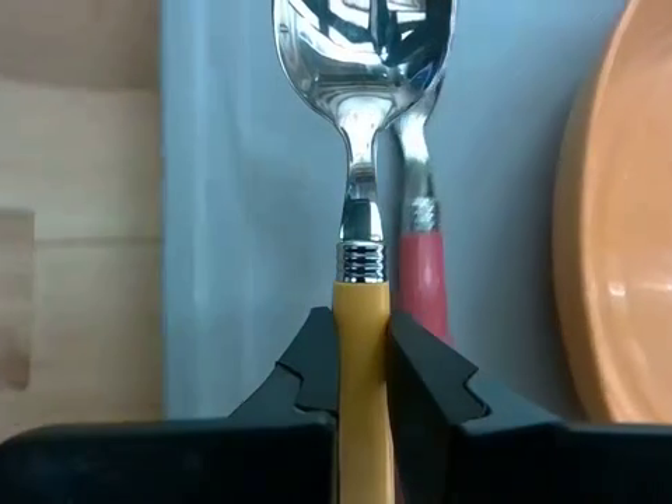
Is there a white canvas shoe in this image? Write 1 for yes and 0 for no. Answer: 0
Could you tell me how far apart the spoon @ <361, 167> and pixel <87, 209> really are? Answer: approx. 70 mm
